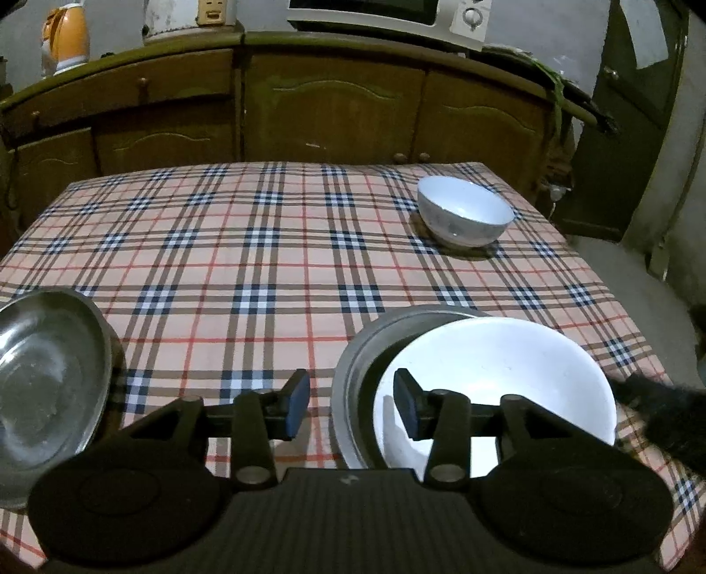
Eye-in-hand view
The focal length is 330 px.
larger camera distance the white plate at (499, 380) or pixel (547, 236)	Pixel (547, 236)
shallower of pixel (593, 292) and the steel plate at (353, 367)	The steel plate at (353, 367)
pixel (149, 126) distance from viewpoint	547 millimeters
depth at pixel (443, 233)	365 millimeters
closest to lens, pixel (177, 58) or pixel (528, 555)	Pixel (528, 555)
